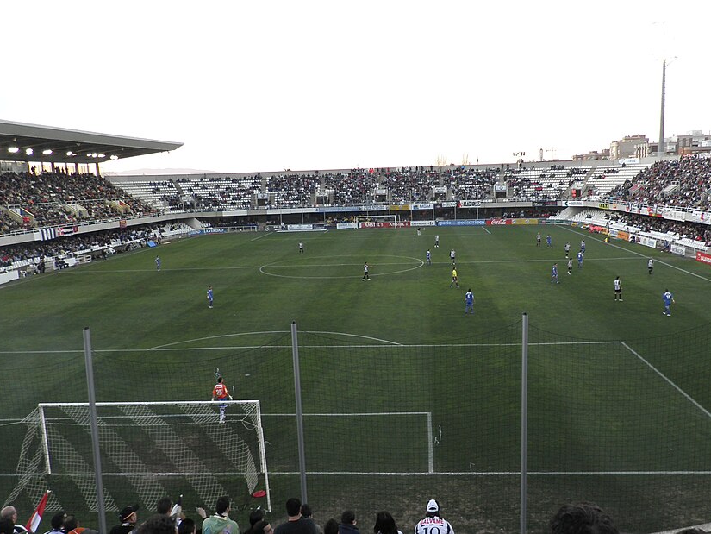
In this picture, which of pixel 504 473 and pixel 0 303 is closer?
pixel 504 473

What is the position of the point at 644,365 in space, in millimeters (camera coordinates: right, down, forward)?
(8646, 2943, 16300)

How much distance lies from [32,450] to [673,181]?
58020 mm

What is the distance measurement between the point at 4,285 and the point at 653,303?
37.7 metres

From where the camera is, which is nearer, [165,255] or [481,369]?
[481,369]

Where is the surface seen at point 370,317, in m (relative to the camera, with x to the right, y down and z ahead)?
(0.65, 2.15, 23.97)

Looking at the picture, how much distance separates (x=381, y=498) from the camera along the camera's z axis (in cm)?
1009

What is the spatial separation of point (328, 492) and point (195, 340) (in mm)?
12378

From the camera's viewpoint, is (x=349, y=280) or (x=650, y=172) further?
(x=650, y=172)

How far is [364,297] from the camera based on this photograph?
28355 mm

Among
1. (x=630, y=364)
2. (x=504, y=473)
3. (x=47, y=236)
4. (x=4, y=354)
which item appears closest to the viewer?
(x=504, y=473)

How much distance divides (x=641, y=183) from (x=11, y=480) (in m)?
64.2

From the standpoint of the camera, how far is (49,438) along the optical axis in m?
13.3

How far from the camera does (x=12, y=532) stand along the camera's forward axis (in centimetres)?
569

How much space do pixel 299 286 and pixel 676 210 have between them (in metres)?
31.3

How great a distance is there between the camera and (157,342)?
2129 cm

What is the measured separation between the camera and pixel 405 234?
61.7m

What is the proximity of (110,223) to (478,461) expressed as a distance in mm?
52543

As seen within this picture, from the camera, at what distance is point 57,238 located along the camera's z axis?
50.9 meters

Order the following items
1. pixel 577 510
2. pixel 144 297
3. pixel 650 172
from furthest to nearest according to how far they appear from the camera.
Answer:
pixel 650 172
pixel 144 297
pixel 577 510

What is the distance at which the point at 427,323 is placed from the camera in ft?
73.9

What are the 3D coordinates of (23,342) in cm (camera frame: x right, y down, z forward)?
(-1270, 291, 2210)

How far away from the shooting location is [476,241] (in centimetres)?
5146
